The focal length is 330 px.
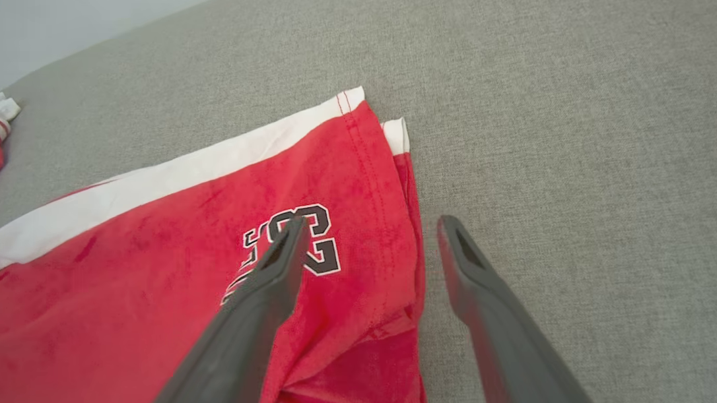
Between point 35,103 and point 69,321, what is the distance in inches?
12.58

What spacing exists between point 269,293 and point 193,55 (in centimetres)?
28.3

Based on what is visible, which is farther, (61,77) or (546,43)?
(61,77)

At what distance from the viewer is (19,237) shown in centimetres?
21.5

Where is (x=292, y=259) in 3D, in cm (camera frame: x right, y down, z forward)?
(-1.8, 1.6, 9.2)

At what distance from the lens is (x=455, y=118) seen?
178 mm

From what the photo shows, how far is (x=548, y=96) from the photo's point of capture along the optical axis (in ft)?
0.544

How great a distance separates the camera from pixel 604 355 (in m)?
0.128

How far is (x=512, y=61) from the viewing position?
0.591 ft

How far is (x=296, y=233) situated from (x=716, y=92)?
213mm

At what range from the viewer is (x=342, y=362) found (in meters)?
0.145

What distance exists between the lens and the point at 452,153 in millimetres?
172

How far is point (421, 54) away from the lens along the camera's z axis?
0.664 ft

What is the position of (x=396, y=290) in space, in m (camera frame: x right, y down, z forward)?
(0.017, 0.040, 0.145)

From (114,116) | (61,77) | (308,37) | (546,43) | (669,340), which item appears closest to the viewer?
(669,340)

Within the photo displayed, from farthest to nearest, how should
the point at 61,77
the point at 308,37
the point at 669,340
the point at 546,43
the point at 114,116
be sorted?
1. the point at 61,77
2. the point at 114,116
3. the point at 308,37
4. the point at 546,43
5. the point at 669,340

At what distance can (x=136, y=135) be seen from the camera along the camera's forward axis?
0.866ft

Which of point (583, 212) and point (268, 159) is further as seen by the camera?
point (268, 159)

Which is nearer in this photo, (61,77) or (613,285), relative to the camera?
(613,285)

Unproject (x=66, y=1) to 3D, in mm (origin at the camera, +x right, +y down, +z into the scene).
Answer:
(-455, -311, 497)

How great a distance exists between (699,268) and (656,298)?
23 millimetres

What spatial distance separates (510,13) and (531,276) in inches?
6.44

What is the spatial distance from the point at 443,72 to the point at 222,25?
0.221 meters
